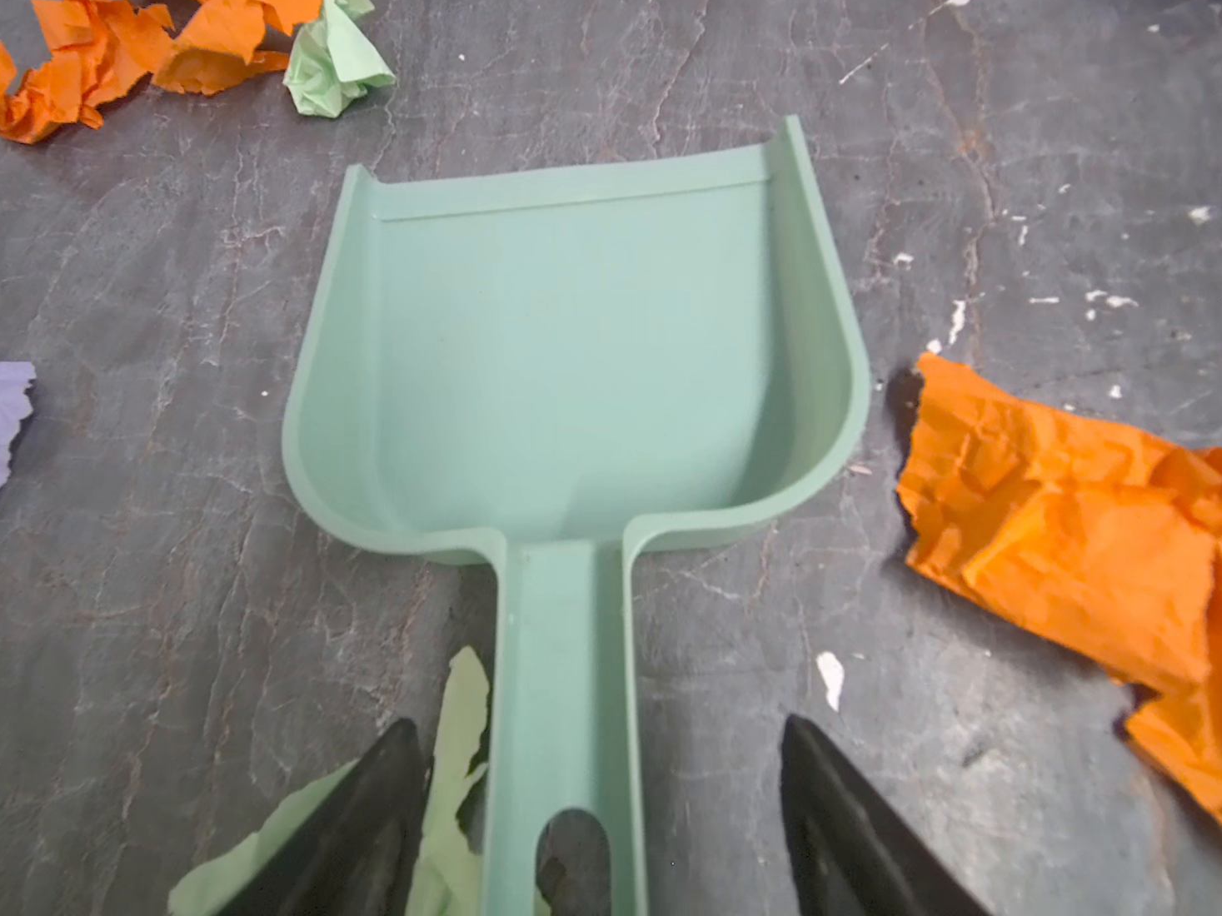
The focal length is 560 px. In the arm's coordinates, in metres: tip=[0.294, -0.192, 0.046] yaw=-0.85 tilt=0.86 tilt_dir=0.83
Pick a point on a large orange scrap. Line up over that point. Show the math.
Large orange scrap: at (1146, 550)
Spot straight below the gripper: (611, 734)
Gap right in the picture ≈ 0.112 m
Gap up in the picture ≈ 0.032 m
Picture right, in the arm's axes = (cos(yaw), sin(yaw)) = (cos(-0.85), sin(-0.85)) = (0.660, -0.751)
Picture up, in the arm's axes = (-sin(yaw), cos(yaw)) = (0.751, 0.660)
Move = gap right × picture right + gap up × picture up = 0.112 × (0.660, -0.751) + 0.032 × (0.751, 0.660) = (0.098, -0.063) m
Goal = tip + move = (0.294, -0.192) + (0.098, -0.063) = (0.392, -0.255) m
Distance to move = √(0.098² + (-0.063)²) = 0.117 m
Lined up already (within 0.02 m)? 0.117 ≥ 0.02, so no
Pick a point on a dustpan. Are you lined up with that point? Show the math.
Dustpan: at (586, 383)
Spot straight below the gripper: (611, 734)
Gap right in the picture ≈ -0.008 m
Gap up in the picture ≈ 0.082 m
Picture right, in the arm's axes = (cos(yaw), sin(yaw)) = (cos(-0.85), sin(-0.85)) = (0.660, -0.751)
Picture up, in the arm's axes = (-sin(yaw), cos(yaw)) = (0.751, 0.660)
Move = gap right × picture right + gap up × picture up = -0.008 × (0.660, -0.751) + 0.082 × (0.751, 0.660) = (0.056, 0.060) m
Goal = tip + move = (0.294, -0.192) + (0.056, 0.060) = (0.350, -0.132) m
Distance to move = √(0.056² + 0.060²) = 0.082 m
Lined up (within 0.02 m)? 0.082 ≥ 0.02, so no
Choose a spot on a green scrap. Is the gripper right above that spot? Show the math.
Green scrap: at (336, 64)
Spot straight below the gripper: (611, 734)
Gap right in the picture ≈ -0.093 m
Gap up in the picture ≈ 0.190 m
Picture right, in the arm's axes = (cos(yaw), sin(yaw)) = (cos(-0.85), sin(-0.85)) = (0.660, -0.751)
Picture up, in the arm's axes = (-sin(yaw), cos(yaw)) = (0.751, 0.660)
Move = gap right × picture right + gap up × picture up = -0.093 × (0.660, -0.751) + 0.190 × (0.751, 0.660) = (0.081, 0.195) m
Goal = tip + move = (0.294, -0.192) + (0.081, 0.195) = (0.375, 0.003) m
Distance to move = √(0.081² + 0.195²) = 0.211 m
Lined up (within 0.02 m)? 0.211 ≥ 0.02, so no
